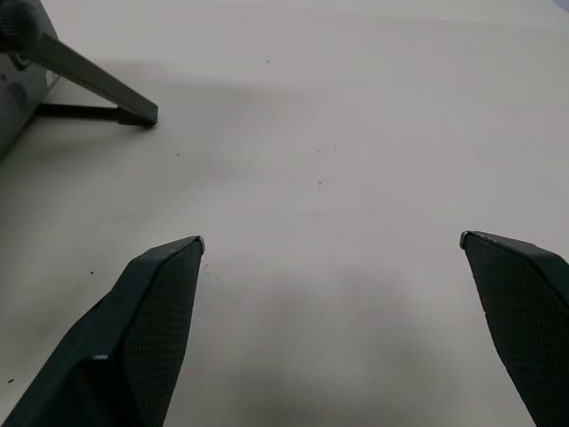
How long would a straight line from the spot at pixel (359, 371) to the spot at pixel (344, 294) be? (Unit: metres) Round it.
0.03 metres
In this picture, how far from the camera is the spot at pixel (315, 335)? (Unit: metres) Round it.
0.13 metres
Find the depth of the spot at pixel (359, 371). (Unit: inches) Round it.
5 inches
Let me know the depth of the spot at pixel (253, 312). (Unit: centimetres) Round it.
13 centimetres
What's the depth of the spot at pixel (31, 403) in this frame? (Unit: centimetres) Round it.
6 centimetres
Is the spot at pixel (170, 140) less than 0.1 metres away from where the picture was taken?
no
